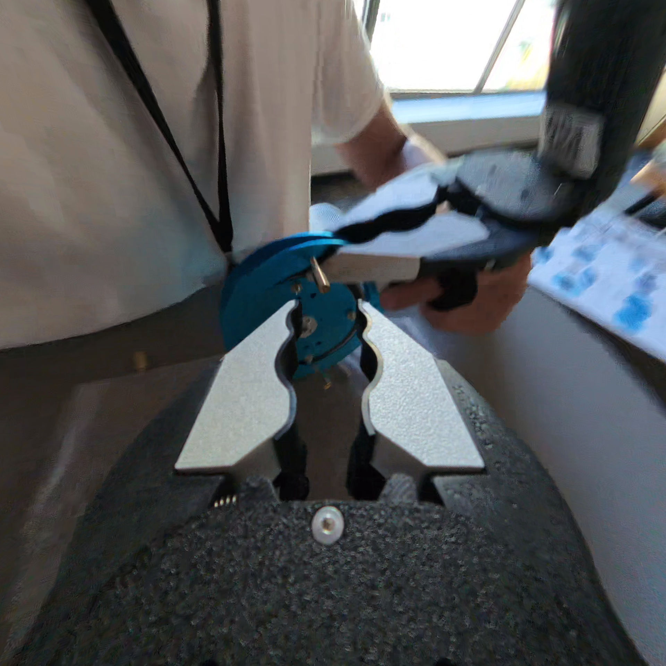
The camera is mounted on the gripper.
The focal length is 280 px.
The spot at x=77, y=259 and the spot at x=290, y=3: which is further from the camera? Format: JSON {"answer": "spot at x=290, y=3"}
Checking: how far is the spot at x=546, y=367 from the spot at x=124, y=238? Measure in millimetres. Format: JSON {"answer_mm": 401}
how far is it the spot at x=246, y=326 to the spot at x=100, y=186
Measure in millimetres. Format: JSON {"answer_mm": 130}
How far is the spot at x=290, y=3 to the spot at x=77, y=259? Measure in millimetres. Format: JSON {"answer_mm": 263}
